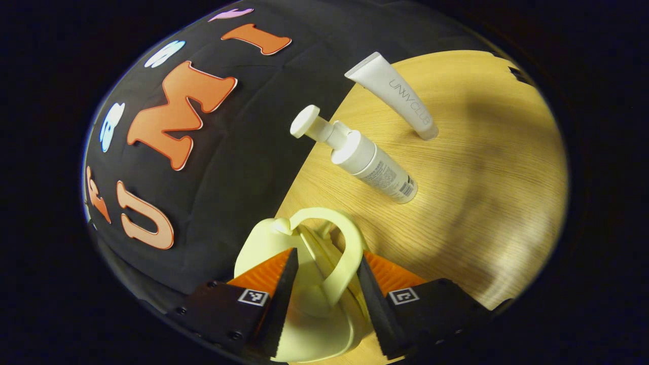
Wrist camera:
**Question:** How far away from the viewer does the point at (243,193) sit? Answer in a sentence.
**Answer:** Its depth is about 50.9 cm.

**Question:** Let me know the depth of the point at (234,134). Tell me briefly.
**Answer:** Around 43.8 cm.

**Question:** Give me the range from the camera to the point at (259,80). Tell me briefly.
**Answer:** Roughly 39.9 cm.

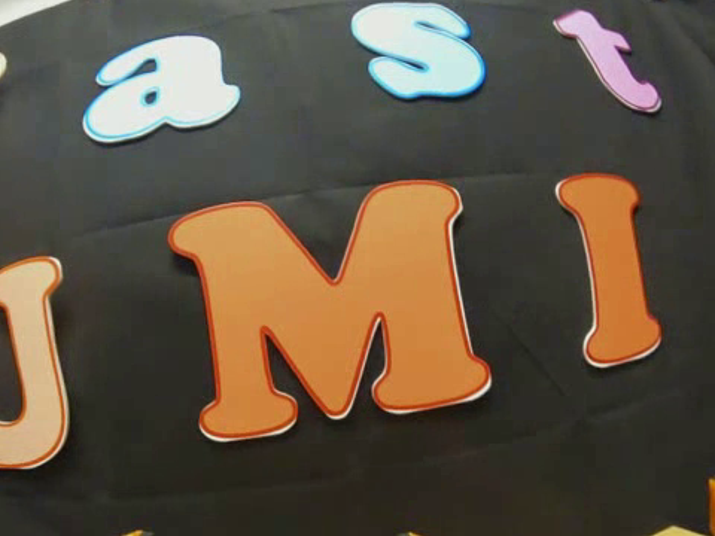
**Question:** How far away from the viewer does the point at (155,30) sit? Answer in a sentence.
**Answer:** Its depth is about 63.0 cm.

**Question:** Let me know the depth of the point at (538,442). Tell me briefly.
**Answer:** Around 55.9 cm.

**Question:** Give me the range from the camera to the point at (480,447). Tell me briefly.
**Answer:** Roughly 55.9 cm.

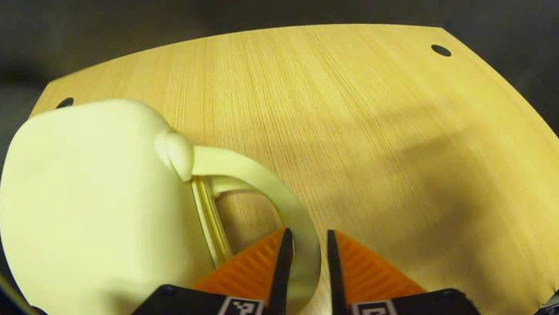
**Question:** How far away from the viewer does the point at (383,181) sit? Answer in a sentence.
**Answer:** Its depth is about 25.2 cm.

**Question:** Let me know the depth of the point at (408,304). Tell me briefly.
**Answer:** Around 6.3 cm.

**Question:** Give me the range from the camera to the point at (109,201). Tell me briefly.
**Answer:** Roughly 12.2 cm.

